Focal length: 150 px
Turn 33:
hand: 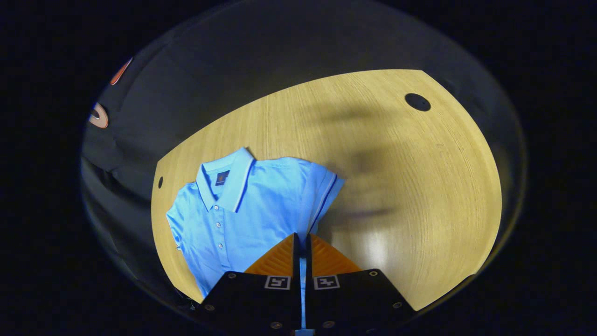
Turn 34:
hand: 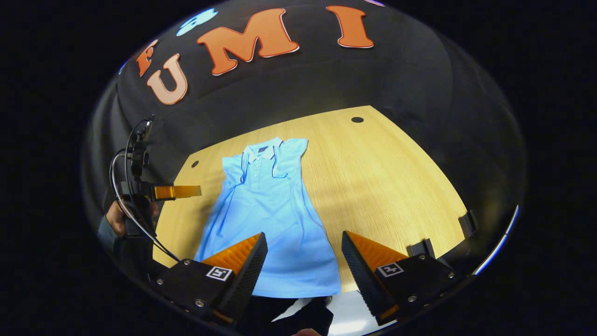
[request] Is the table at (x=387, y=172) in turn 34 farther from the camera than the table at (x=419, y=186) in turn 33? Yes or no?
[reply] yes
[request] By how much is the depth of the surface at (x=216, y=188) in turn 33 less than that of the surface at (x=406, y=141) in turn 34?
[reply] 15.6 cm
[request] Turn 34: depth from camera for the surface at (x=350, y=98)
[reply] 57.6 cm
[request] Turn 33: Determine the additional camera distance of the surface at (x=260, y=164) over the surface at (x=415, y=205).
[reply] 8.4 cm
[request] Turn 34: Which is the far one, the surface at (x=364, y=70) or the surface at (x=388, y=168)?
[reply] the surface at (x=364, y=70)
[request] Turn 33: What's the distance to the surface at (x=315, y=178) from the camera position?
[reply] 18.4 cm
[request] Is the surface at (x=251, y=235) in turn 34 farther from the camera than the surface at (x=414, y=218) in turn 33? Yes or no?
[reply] yes
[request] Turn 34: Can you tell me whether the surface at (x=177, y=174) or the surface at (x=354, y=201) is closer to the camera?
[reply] the surface at (x=354, y=201)
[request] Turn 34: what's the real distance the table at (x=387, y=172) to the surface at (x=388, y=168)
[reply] 1.8 cm
